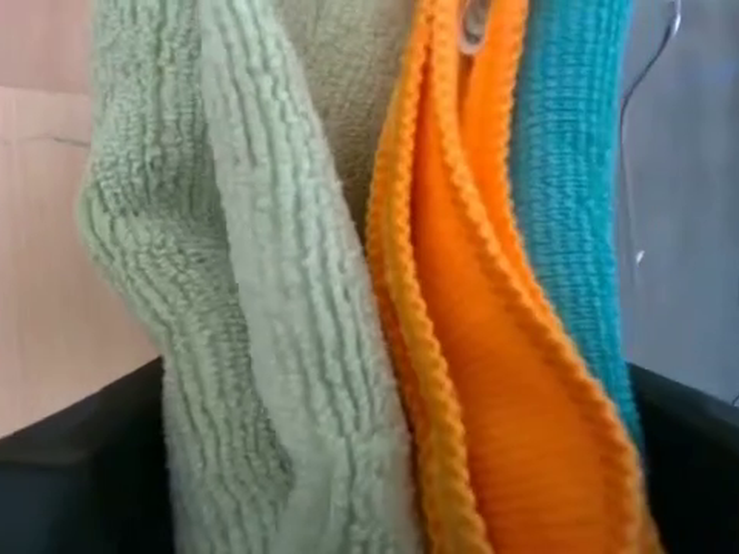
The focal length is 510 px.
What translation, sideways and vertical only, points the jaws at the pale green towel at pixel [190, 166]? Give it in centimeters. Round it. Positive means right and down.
[-3, -4]
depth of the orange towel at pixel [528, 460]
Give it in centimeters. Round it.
7
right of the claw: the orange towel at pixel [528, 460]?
Yes.
